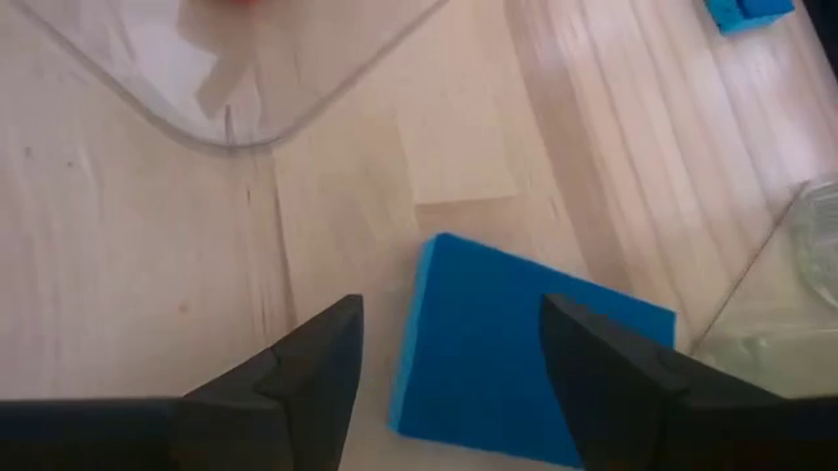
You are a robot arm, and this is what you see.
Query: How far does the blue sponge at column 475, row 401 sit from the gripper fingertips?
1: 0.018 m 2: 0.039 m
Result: 2
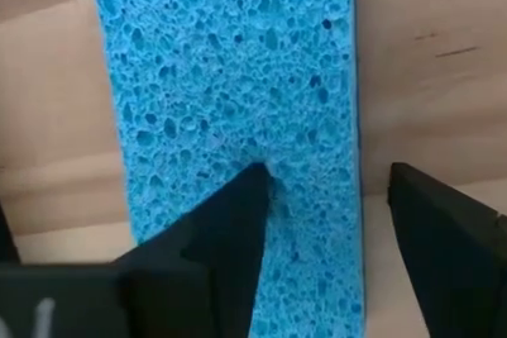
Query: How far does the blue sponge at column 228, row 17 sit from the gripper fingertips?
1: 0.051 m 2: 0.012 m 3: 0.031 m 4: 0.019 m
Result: 1
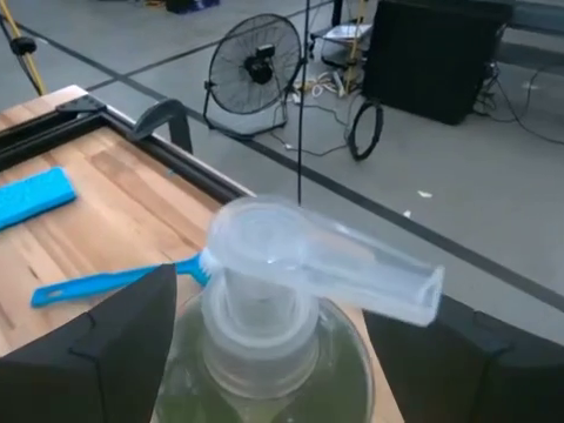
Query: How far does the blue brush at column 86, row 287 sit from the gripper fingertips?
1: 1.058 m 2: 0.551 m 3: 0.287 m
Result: 3
